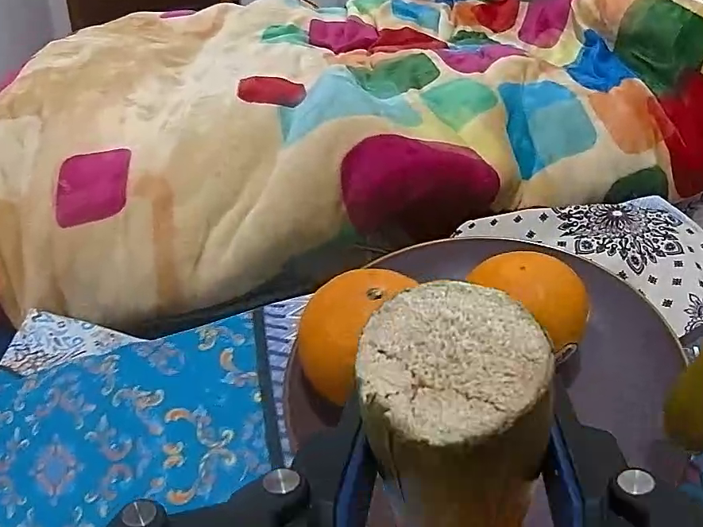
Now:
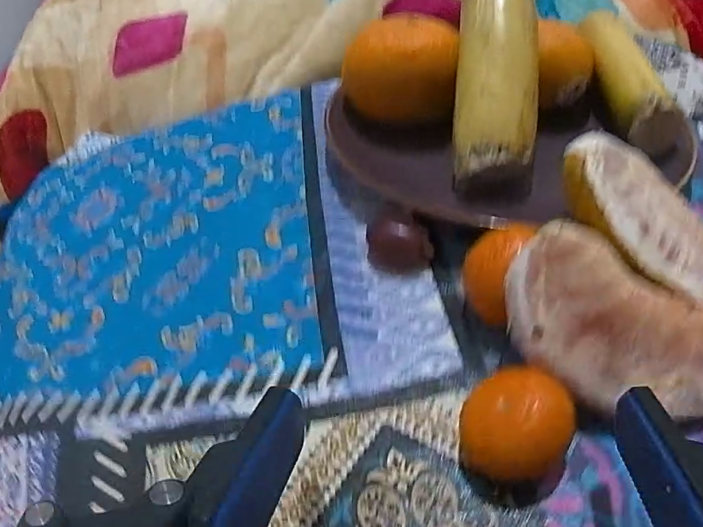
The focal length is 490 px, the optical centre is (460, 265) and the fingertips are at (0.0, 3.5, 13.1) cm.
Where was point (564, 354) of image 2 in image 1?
out of view
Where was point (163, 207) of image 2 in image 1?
[125, 487]
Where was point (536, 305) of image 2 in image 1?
out of view
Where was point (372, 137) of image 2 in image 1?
[338, 423]
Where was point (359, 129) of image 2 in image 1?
[322, 418]
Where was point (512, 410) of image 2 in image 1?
out of view
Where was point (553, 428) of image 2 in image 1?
out of view
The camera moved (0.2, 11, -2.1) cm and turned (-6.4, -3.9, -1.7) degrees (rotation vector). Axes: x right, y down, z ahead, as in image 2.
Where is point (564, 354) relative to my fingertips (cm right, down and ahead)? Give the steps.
Same point in image 1: out of view, so can't triangulate
Depth ≈ 13.9 cm
Right of the camera = (x − centre x) × depth ÷ focal length = (564 − 460) × 13.9 ÷ 490 = 3.0 cm
Down from the camera = (y − centre y) × depth ÷ focal length = (354 − 265) × 13.9 ÷ 490 = 2.5 cm
Offset = (right, down, depth) − fingertips = (3.0, 2.5, 13.9) − (0.0, 3.5, 13.1) = (3.0, -1.0, 0.8) cm
Would closing now pinch that exact spot? maybe
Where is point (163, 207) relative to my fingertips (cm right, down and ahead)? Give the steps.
Same point in image 1: (125, 487)
Lens distortion: too large to triangulate
Depth ≈ 21.4 cm
Right of the camera ≈ -15.1 cm
Down from the camera ≈ -3.0 cm
Offset = (right, down, depth) − fingertips = (-15.1, -3.0, 21.4) − (0.0, 3.5, 13.1) = (-15.1, -6.5, 8.3) cm
Would closing now pinch that exact spot? no
